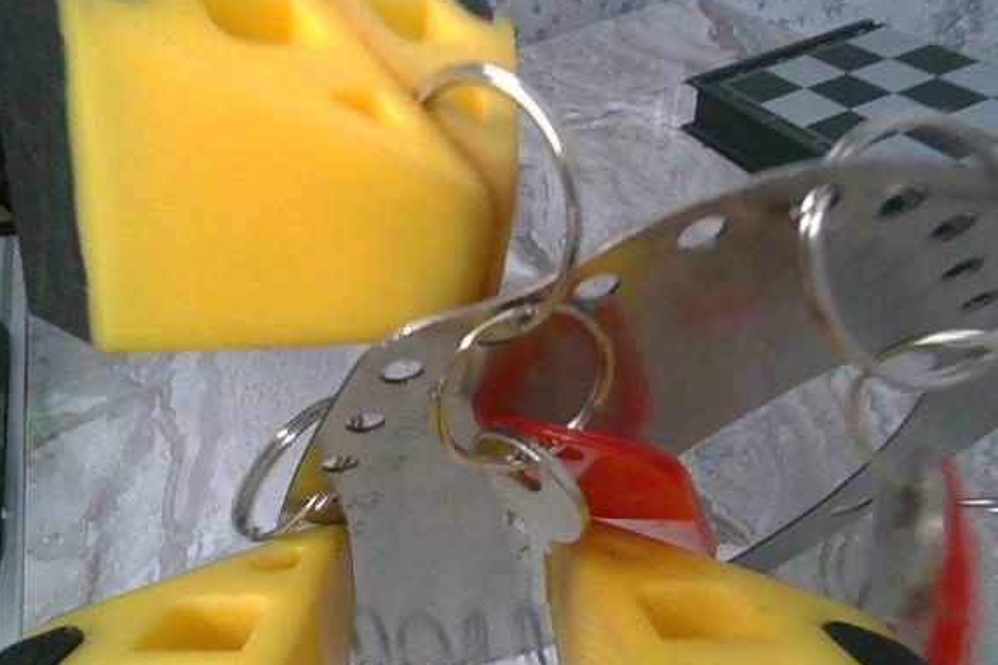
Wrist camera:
Q: Imagine looking back at the camera from the far side of the scene. Would the keys located at (624, 479) be on your left or right compared to the toothed silvery blade located at (441, 611)? Answer in JSON.
A: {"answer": "left"}
Q: Counting pixel columns from the left edge, does the keys located at (624, 479) sit in a lower-numbered column than the toothed silvery blade located at (441, 611)? Answer in JSON.
A: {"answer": "no"}
